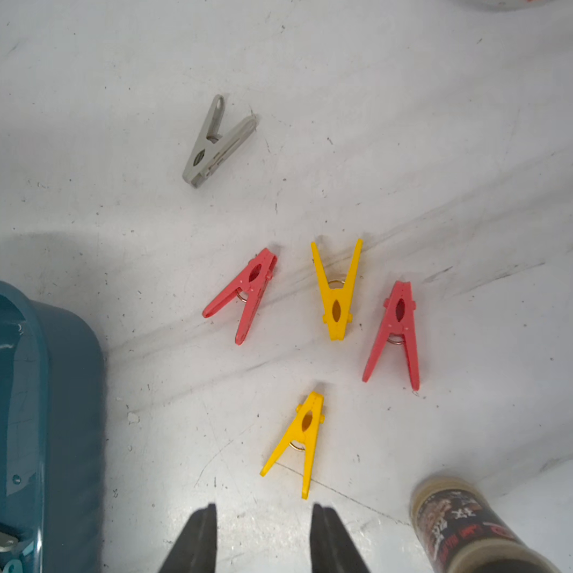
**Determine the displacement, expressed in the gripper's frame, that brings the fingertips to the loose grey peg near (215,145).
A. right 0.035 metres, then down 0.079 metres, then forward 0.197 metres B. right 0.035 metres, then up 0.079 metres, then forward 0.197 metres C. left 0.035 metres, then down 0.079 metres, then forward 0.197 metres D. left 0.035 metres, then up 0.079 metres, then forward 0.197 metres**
D. left 0.035 metres, then up 0.079 metres, then forward 0.197 metres

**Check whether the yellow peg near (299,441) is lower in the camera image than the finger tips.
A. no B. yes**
A. no

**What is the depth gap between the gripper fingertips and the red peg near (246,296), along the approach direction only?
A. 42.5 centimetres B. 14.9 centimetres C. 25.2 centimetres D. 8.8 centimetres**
B. 14.9 centimetres

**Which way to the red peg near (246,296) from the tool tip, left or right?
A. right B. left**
B. left

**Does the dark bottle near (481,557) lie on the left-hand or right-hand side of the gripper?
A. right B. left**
A. right

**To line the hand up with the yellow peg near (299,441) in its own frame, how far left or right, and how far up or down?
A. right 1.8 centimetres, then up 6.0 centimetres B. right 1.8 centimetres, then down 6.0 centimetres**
B. right 1.8 centimetres, then down 6.0 centimetres

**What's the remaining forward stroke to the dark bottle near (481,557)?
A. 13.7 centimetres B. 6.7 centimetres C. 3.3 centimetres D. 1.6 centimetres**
D. 1.6 centimetres

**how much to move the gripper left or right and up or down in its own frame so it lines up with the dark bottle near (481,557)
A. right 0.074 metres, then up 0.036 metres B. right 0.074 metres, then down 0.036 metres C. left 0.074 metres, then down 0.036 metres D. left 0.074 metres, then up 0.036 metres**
B. right 0.074 metres, then down 0.036 metres

